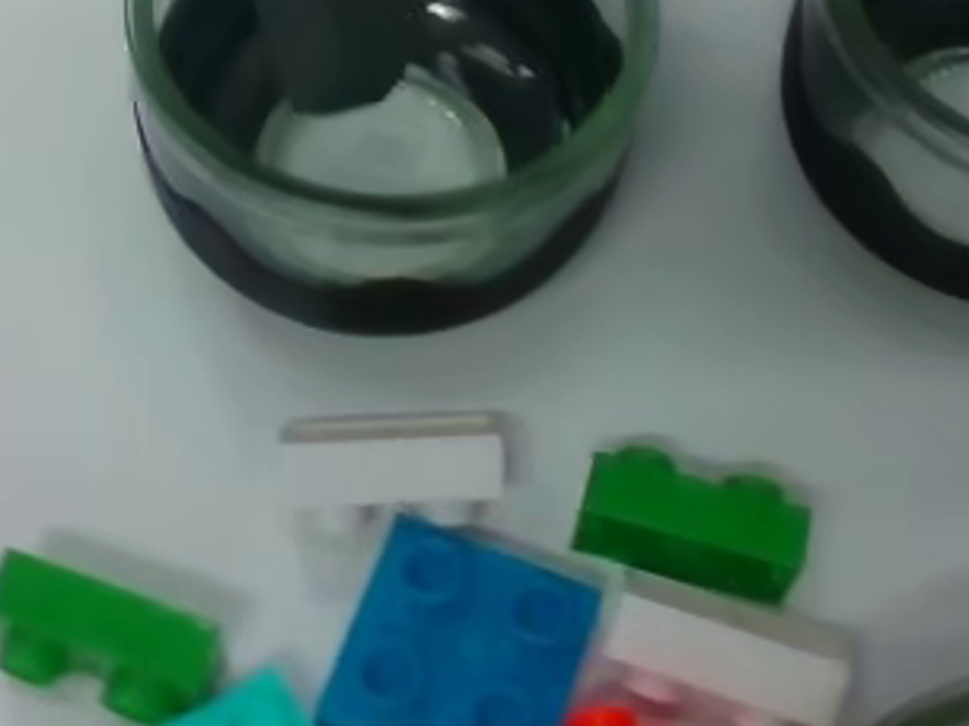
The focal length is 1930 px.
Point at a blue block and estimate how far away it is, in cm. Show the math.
Location: (457, 667)
Edges: (355, 621), (566, 704)
Span in pixels = sqrt((566 - 355)^2 + (704 - 621)^2) = 227 px
True span ≈ 3.0 cm
Distance from the camera = focal length * true span / span in pixels = 1930 * 3.0 / 227 = 25.5 cm
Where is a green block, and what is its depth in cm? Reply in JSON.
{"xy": [62, 619], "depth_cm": 25.6}
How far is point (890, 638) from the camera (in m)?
0.275
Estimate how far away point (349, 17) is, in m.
0.189
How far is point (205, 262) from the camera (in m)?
0.280
